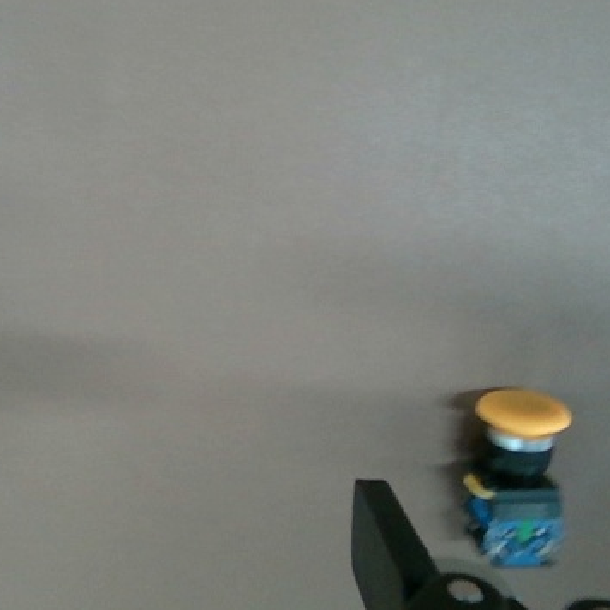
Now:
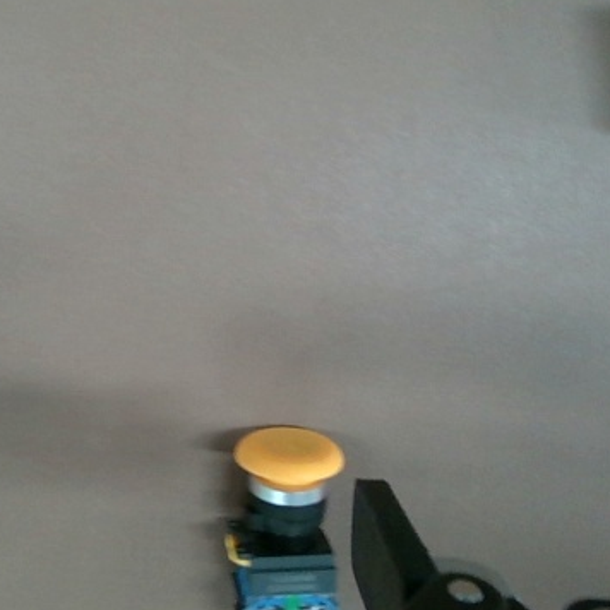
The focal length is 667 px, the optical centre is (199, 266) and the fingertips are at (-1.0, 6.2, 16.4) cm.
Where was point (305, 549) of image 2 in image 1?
[535, 485]
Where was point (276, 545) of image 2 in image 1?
[511, 482]
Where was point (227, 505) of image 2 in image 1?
[469, 450]
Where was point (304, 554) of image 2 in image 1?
[534, 488]
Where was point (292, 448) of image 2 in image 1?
[525, 406]
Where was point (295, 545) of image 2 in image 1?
[527, 482]
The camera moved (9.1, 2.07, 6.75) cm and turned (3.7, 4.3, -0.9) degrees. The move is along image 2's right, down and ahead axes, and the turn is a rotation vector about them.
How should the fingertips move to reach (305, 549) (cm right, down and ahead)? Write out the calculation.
Match in image 1: (535, 485)
Lens distortion: small
Corrected for the turn = (535, 485) rotated by (-3.7, -4.3, 0.9) degrees = (478, 530)
Shift in x = 478 - 305 = 173 px
Pixels from centre = 478 - 199 = 279 px
Depth = (focal length * move right - pixels from centre * move ahead) / shift = (667 * 9.1 - 279 * 6.75) / 173 = (6069.7 - 1883.25) / 173 = 4186.45 / 173 = 24.2 cm
Right of the camera = (x - centre x) * depth / focal length = (305 - 199) * 24.2 / 667 = 3.8 cm
Down from the camera = (y - centre y) * depth / focal length = (549 - 266) * 24.2 / 667 = 10.3 cm
Offset = (right, down, depth) - fingertips = (3.8, 10.3, 24.2) - (-1.0, 6.2, 16.4) = (4.8, 4.1, 7.8) cm
Would closing now pinch that exact spot? no
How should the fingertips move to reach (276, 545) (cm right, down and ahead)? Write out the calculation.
Match in image 1: (511, 482)
Lens distortion: small
Corrected for the turn = (511, 482) rotated by (-3.7, -4.3, 0.9) degrees = (455, 527)
Shift in x = 455 - 276 = 179 px
Pixels from centre = 455 - 199 = 256 px
Depth = (focal length * move right - pixels from centre * move ahead) / shift = (667 * 9.1 - 256 * 6.75) / 179 = (6069.7 - 1728) / 179 = 4341.7 / 179 = 24.3 cm
Right of the camera = (x - centre x) * depth / focal length = (276 - 199) * 24.3 / 667 = 2.8 cm
Down from the camera = (y - centre y) * depth / focal length = (545 - 266) * 24.3 / 667 = 10.2 cm
Offset = (right, down, depth) - fingertips = (2.8, 10.2, 24.3) - (-1.0, 6.2, 16.4) = (3.8, 4.0, 7.9) cm
Would closing now pinch that exact spot? no
